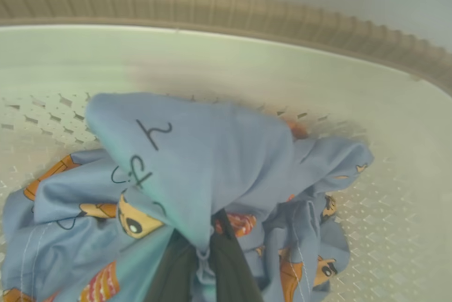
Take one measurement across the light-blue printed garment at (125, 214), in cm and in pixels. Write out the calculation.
Physical span ~ 22.5 cm
Endpoints: (3, 214), (334, 214)
Span in the image = 334 - 3 = 331 px
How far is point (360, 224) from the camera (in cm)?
15.0
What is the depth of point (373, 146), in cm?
11.6
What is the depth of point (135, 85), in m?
0.092
